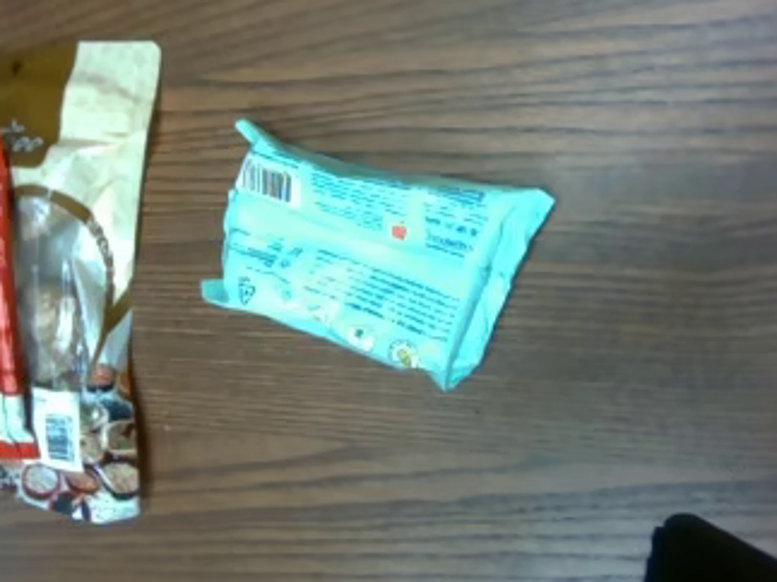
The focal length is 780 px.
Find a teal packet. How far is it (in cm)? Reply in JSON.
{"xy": [374, 256], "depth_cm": 29.6}
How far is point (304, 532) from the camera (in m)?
0.345
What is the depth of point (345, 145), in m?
0.319
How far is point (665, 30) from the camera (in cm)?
26.6
